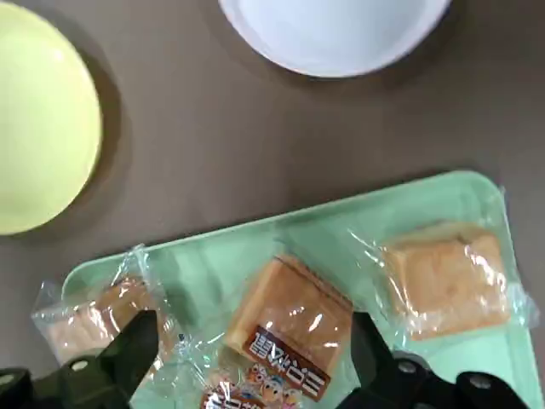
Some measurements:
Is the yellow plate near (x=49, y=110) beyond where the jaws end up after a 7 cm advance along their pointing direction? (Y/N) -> Y.
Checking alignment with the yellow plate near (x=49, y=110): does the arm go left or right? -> Left.
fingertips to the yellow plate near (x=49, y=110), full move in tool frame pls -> Left by 18.2 cm, up by 11.7 cm, forward by 13.1 cm.
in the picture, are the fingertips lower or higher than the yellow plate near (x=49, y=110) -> Lower.
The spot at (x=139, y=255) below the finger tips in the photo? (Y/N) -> N.
